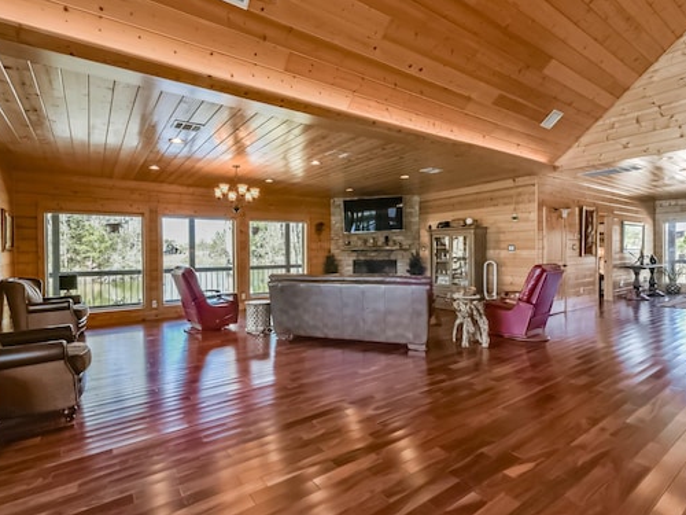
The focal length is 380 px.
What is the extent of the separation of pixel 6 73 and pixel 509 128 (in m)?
5.48

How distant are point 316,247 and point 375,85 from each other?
5.97m

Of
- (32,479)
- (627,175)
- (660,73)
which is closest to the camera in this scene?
(32,479)

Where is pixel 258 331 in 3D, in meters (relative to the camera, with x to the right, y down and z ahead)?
(-1.32, 1.15, 5.75)

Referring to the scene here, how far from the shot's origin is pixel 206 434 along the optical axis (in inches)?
101

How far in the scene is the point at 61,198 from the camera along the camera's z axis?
620 centimetres

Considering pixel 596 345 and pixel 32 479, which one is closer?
pixel 32 479

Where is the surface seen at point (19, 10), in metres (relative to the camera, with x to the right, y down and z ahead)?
(-1.90, -1.45, 2.07)

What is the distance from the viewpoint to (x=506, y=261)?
7596 mm

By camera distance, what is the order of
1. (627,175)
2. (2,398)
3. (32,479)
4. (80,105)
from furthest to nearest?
(627,175), (80,105), (2,398), (32,479)

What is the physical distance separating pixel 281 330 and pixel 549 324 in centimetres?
459

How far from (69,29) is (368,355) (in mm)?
4119

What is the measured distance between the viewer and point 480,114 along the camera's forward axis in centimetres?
480

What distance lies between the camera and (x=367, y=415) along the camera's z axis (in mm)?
2949

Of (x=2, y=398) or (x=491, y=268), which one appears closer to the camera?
(x=2, y=398)

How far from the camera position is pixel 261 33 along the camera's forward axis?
9.26 feet

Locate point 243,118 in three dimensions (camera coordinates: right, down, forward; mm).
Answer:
(-1043, -1433, 3859)

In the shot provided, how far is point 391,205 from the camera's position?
878 centimetres

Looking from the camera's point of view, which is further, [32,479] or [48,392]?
[48,392]

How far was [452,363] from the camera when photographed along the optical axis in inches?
173

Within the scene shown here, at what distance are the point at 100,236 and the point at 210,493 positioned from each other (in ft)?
21.2

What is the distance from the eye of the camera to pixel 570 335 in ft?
19.3

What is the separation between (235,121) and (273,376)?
2.69 metres
